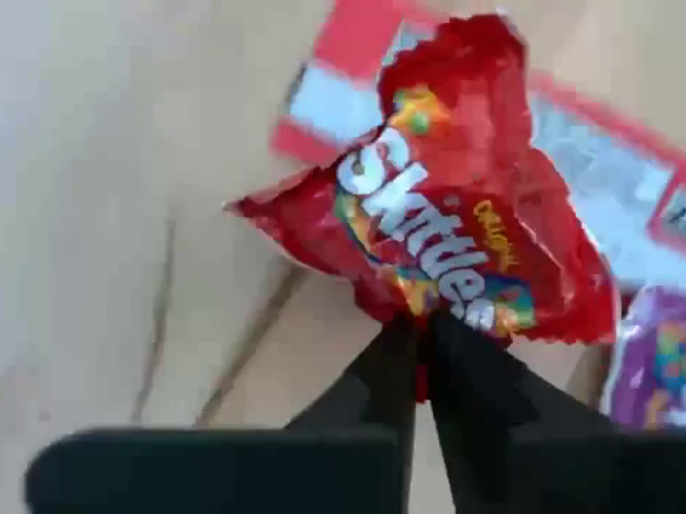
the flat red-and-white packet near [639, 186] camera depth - 13 centimetres
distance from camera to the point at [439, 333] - 9 centimetres
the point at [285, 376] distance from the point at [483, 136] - 8 centimetres
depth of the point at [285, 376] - 13 centimetres
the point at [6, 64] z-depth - 13 centimetres
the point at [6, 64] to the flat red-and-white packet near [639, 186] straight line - 18 centimetres
